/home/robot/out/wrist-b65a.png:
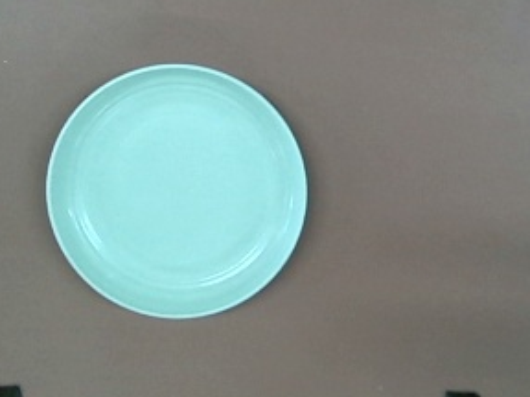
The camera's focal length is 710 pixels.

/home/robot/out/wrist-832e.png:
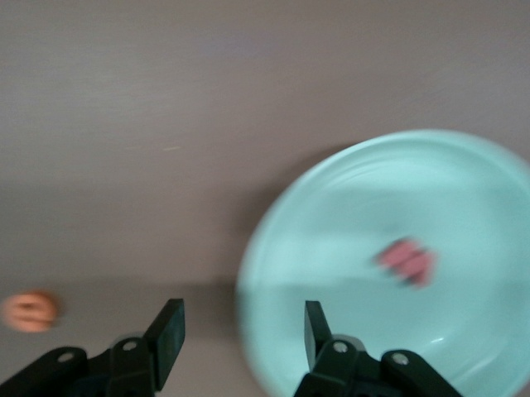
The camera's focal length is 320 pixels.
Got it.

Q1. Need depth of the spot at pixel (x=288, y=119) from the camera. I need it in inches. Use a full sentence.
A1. The spot at pixel (x=288, y=119) lies at roughly 7.8 in from the camera.

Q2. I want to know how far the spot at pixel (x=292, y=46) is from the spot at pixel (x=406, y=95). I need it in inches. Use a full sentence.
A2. The real-world distance between the spot at pixel (x=292, y=46) and the spot at pixel (x=406, y=95) is approximately 3.0 in.

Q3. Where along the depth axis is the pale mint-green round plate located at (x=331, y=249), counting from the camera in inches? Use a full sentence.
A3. The pale mint-green round plate located at (x=331, y=249) lies at roughly 8.1 in from the camera.

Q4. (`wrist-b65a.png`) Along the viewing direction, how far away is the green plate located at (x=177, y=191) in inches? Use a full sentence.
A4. The green plate located at (x=177, y=191) is at a depth of 22.5 in.

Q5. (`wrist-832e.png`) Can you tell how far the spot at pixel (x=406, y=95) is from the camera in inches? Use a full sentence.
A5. The spot at pixel (x=406, y=95) is at a depth of 7.8 in.

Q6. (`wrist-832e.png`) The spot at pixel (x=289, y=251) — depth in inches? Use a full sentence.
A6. The spot at pixel (x=289, y=251) lies at roughly 7.9 in from the camera.

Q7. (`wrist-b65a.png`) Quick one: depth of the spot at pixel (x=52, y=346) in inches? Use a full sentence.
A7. Relative to the camera, the spot at pixel (x=52, y=346) sits at a depth of 23.6 in.

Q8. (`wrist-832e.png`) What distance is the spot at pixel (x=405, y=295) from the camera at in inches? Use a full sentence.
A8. The photo places the spot at pixel (x=405, y=295) at a depth of 8.4 in.

